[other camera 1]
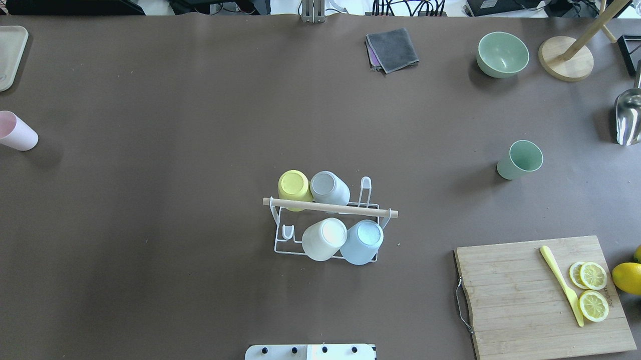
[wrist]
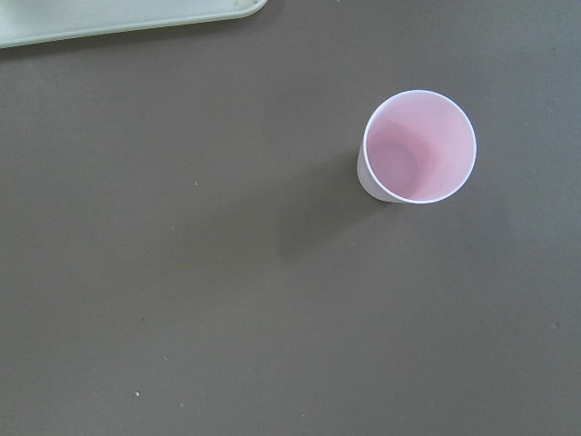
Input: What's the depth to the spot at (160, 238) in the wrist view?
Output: The camera sees the spot at (160, 238) in the wrist view at a depth of 35.5cm.
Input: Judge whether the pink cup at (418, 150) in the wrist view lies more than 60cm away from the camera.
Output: No
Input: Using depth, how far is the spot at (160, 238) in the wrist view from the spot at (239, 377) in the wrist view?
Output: The direct distance between the spot at (160, 238) in the wrist view and the spot at (239, 377) in the wrist view works out to 13.3cm.
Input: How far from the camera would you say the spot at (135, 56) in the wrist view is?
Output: The z-distance from the camera to the spot at (135, 56) in the wrist view is 36.4cm.
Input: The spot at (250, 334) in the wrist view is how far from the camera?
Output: The estimated depth of the spot at (250, 334) in the wrist view from the camera is 35.2cm.
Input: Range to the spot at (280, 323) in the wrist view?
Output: The spot at (280, 323) in the wrist view appears at a camera distance of 35.4cm.
